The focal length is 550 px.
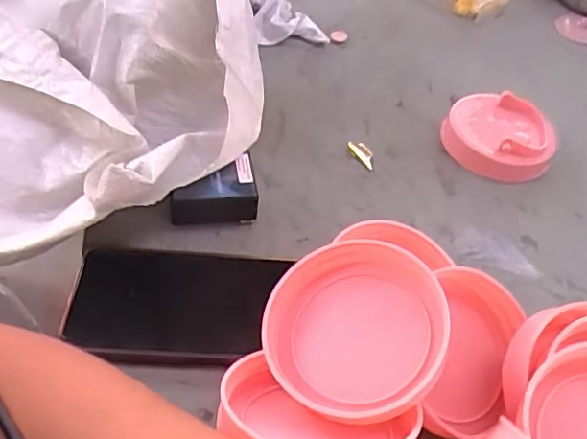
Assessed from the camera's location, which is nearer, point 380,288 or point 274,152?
point 380,288

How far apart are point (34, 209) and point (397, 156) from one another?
0.964ft

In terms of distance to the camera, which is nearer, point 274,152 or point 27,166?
point 27,166

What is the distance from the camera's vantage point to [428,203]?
432 mm

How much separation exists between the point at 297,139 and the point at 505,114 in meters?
0.189

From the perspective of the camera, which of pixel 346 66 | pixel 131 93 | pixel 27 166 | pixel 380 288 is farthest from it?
pixel 346 66

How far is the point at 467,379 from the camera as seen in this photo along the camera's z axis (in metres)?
0.345

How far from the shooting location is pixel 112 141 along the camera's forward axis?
15.86 inches

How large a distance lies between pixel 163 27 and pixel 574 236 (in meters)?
0.376

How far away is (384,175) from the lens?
0.451 metres

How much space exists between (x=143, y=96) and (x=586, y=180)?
1.235ft

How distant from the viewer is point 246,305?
0.438 metres

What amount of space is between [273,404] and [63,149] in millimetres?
249

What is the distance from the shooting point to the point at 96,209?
0.358 m

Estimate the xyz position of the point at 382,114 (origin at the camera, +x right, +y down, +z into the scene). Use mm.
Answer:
(82, -97, 505)

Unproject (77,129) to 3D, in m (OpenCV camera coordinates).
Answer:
(-0.170, -0.070, 0.429)

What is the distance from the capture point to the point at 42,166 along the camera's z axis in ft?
1.313

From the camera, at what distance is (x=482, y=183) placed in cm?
46.3

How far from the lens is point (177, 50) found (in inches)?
18.63

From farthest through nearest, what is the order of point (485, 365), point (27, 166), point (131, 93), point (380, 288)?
point (131, 93)
point (27, 166)
point (485, 365)
point (380, 288)

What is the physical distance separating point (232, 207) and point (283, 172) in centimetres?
7.0

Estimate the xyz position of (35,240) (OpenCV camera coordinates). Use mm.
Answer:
(-173, 14, 364)

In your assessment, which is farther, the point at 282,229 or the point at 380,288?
the point at 282,229
